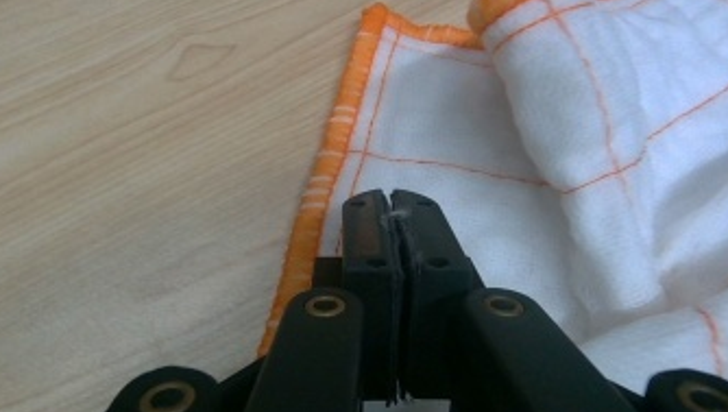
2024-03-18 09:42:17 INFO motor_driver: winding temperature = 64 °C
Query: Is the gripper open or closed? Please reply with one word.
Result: Closed
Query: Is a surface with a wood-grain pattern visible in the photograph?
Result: Yes, it is visible.
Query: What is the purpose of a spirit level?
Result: A spirit level is used to check whether a surface is horizontal or vertical.
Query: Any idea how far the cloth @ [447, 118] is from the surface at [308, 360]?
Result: 3.5 inches.
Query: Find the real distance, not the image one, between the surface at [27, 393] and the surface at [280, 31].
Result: 4.4 inches.
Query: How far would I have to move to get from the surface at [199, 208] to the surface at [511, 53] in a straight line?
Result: 3.6 inches.
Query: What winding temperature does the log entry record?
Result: The log entry records a winding temperature of 64 °C.
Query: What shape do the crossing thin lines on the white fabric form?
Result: The crossing lines form large rectangles.
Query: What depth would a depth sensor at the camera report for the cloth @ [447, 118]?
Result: 5.2 inches.
